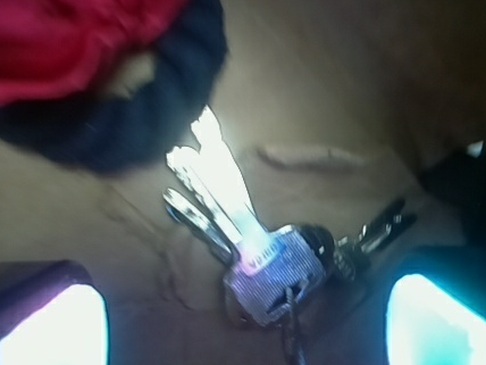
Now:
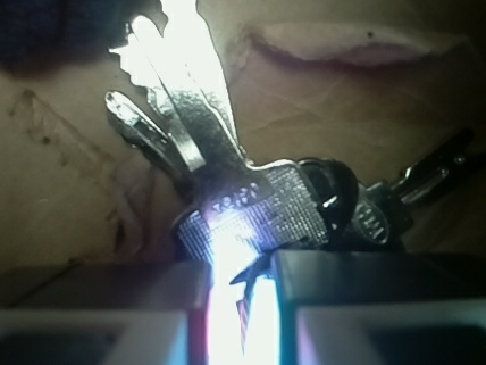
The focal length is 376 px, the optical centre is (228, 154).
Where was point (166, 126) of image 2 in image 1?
[206, 209]
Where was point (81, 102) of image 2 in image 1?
[143, 192]
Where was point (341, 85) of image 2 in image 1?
[314, 178]
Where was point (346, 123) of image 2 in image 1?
[318, 202]
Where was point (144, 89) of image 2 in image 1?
[190, 186]
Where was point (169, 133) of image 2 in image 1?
[208, 213]
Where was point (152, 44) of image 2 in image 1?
[193, 159]
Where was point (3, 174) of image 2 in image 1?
[88, 242]
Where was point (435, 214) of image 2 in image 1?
[382, 261]
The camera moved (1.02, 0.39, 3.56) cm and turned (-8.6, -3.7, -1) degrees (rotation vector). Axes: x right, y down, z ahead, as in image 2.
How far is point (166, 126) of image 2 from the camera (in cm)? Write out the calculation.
Same point in image 1: (206, 209)
Lens distortion: small
Without the rotation = (206, 209) rotated by (8.6, 3.7, 1) degrees = (230, 152)
Shift in x = 230 − 166 = 64 px
Pixels from centre = 230 − 228 = 2 px
Depth = (focal length × move right − pixels from centre × move ahead) / shift = (376 × 1.02 − 2 × 3.56) / 64 = (383.52 − 7.12) / 64 = 376.4 / 64 = 5.9 cm
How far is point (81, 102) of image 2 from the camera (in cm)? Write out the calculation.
Same point in image 1: (143, 192)
Lens distortion: small
Without the rotation = (143, 192) rotated by (8.6, 3.7, 1) degrees = (168, 134)
Shift in x = 168 − 81 = 87 px
Pixels from centre = 168 − 228 = -60 px
Depth = (focal length × move right − pixels from centre × move ahead) / shift = (376 × 1.02 − (-60) × 3.56) / 87 = (383.52 − (-213.6)) / 87 = 597.12 / 87 = 6.9 cm
